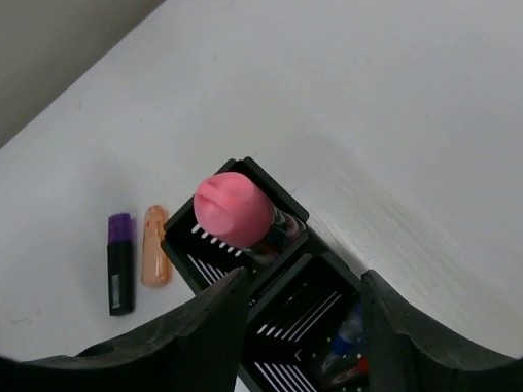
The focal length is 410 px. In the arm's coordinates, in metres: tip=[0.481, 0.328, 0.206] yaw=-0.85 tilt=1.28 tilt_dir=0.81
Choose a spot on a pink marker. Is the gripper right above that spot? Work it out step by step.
Pink marker: at (233, 209)
Going straight down, the gripper lands at: (383, 339)
Error right in the image ≈ -0.063 m
Error up in the image ≈ 0.059 m
Image right, in the arm's axes = (cos(yaw), sin(yaw)) = (cos(-0.85), sin(-0.85)) = (0.660, -0.751)
Image up, in the arm's axes = (-sin(yaw), cos(yaw)) = (0.751, 0.660)
Move = error right × image right + error up × image up = -0.063 × (0.660, -0.751) + 0.059 × (0.751, 0.660) = (0.003, 0.086) m
Target = tip + move = (0.481, 0.328) + (0.003, 0.086) = (0.484, 0.414) m
Distance to move = √(0.003² + 0.086²) = 0.086 m
Lined up (within 0.02 m)? 0.086 ≥ 0.02, so no
